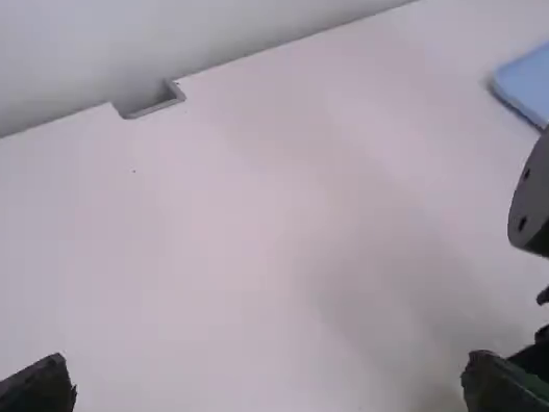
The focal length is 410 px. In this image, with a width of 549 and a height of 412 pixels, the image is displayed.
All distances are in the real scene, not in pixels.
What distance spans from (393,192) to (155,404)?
0.263m

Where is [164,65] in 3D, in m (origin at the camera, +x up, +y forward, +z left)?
(0.145, 0.422, 0.114)

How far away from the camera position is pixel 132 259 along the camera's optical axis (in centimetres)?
29.7

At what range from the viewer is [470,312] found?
0.318m

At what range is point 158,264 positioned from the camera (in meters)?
0.297

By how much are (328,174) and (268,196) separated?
0.064 metres

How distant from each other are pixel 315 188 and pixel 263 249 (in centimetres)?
8.0

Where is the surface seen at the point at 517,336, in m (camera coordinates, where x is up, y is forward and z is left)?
(-0.102, 0.313, -0.189)

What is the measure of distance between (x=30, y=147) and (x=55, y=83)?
6.5cm

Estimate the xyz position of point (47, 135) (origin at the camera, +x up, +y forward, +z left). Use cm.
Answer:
(6.1, 35.0, 19.7)

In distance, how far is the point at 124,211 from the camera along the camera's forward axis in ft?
1.047

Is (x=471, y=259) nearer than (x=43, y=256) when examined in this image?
No

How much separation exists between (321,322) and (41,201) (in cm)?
23.4

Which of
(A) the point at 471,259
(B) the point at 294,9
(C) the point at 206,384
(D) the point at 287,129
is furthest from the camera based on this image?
(B) the point at 294,9

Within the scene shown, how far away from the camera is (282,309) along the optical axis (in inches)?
11.56

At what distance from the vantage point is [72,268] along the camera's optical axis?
0.285m

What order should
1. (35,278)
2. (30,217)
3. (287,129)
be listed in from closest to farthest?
(35,278), (30,217), (287,129)

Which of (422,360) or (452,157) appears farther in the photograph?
(452,157)

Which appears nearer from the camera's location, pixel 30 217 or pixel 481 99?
pixel 30 217

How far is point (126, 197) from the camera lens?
0.326 m

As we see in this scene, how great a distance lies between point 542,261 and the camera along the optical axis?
0.360m

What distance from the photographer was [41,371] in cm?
8.0

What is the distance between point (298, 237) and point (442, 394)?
0.154 meters
